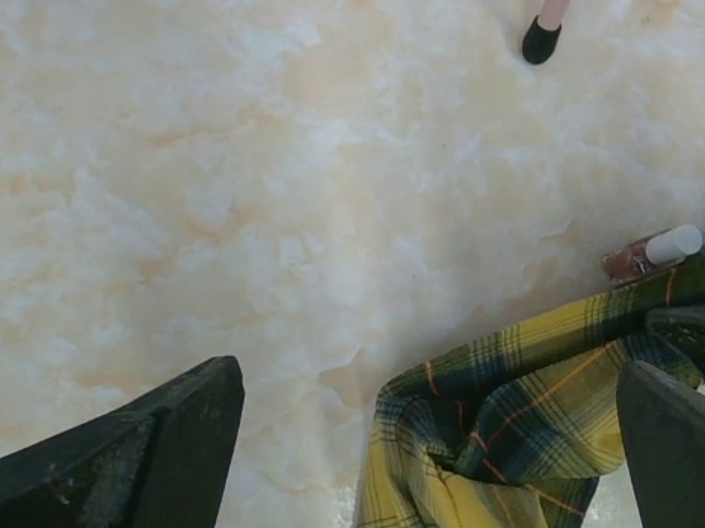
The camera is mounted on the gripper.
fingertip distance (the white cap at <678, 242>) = 23 cm
